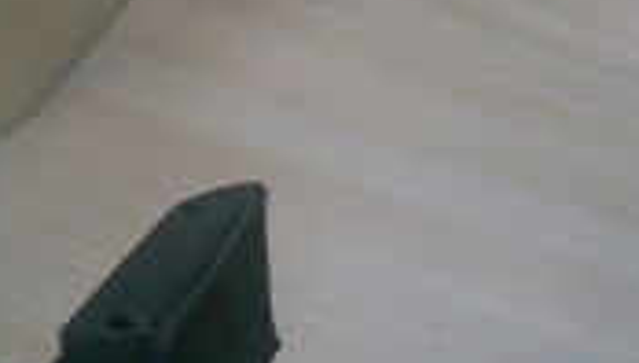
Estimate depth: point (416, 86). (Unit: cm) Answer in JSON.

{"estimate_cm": 17.9}

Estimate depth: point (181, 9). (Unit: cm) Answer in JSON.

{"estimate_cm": 21.4}

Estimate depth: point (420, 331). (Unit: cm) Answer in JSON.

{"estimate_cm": 14.8}

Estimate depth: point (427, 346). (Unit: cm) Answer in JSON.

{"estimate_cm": 14.6}

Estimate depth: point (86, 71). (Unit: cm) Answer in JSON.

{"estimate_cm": 21.1}

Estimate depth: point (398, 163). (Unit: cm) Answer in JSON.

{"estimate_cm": 16.9}

